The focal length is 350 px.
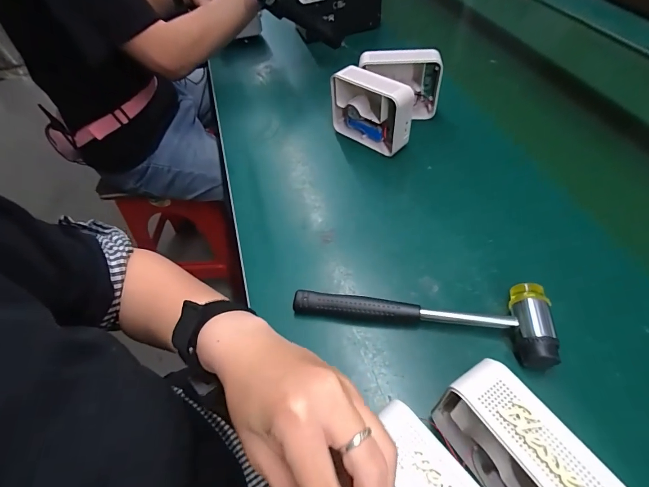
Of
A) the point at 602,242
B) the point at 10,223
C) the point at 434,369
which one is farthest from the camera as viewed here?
the point at 602,242

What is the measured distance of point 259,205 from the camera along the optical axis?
49.5cm

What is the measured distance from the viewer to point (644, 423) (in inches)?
13.23

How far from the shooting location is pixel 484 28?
34.52 inches

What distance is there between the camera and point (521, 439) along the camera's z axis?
8.57 inches

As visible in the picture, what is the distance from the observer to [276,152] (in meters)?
0.576

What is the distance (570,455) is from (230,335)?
0.225 metres

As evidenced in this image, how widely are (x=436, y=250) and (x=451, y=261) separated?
2.3cm

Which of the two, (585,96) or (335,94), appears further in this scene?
(585,96)

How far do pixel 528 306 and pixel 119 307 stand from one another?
384 mm

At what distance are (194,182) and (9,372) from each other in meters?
0.727

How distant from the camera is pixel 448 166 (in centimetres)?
52.4

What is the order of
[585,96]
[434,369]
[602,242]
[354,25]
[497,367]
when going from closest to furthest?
1. [497,367]
2. [434,369]
3. [602,242]
4. [585,96]
5. [354,25]

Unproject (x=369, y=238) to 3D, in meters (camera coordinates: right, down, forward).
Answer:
(0.059, -0.007, 0.453)

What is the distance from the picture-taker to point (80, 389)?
7.24 inches

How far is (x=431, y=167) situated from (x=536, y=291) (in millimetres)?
242

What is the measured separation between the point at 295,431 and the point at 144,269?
234 mm

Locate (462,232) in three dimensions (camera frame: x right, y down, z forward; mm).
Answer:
(179, -15, 452)

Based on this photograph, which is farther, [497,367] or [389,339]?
[389,339]

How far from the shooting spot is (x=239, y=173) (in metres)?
0.535

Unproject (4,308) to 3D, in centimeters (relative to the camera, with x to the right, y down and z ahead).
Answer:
(-15.9, 3.3, 17.4)

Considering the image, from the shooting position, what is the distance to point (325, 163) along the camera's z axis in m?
0.545

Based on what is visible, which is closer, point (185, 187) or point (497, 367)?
point (497, 367)
